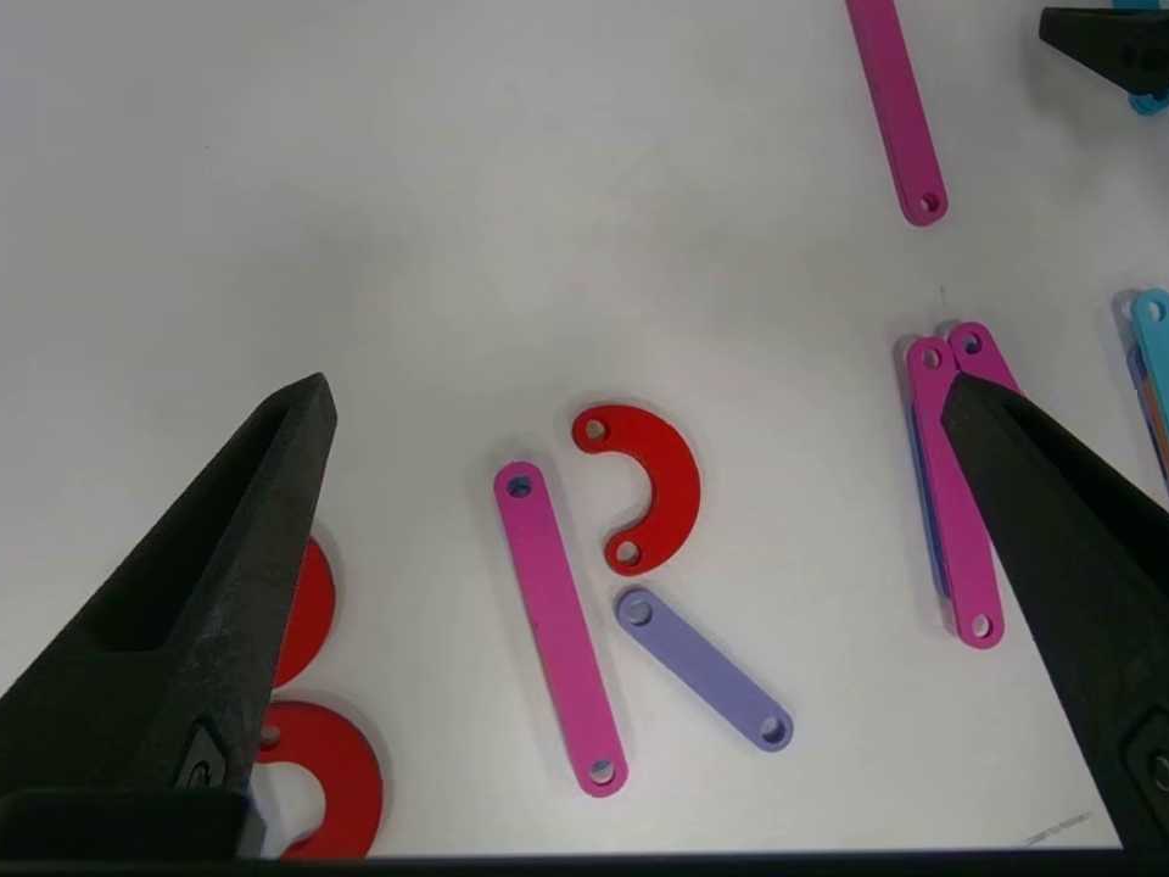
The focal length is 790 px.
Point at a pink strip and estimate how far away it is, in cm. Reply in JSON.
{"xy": [551, 598], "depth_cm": 30.1}
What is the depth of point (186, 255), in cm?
30.8
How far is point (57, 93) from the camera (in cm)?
31.0
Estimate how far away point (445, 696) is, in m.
0.302
